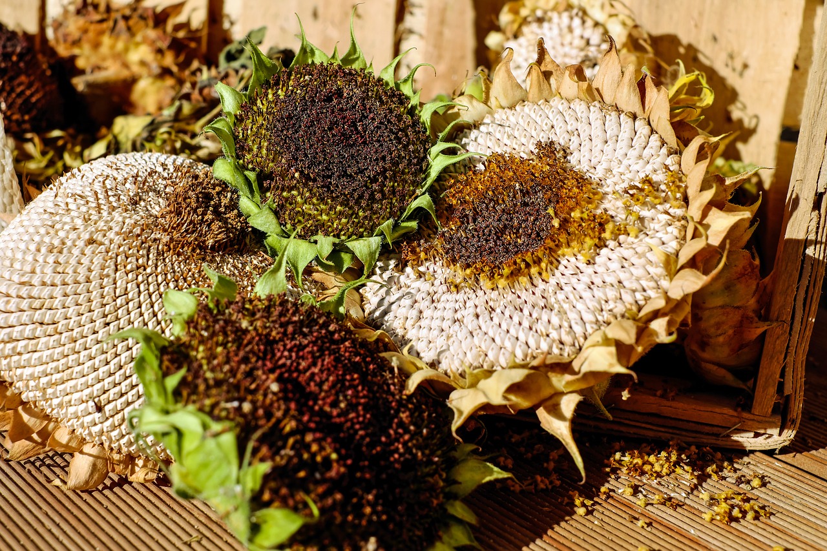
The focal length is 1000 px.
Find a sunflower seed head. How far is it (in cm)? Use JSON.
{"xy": [567, 276], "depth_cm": 52.0}
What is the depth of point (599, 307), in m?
0.507
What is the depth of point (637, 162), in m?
0.538
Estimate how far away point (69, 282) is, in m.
0.512
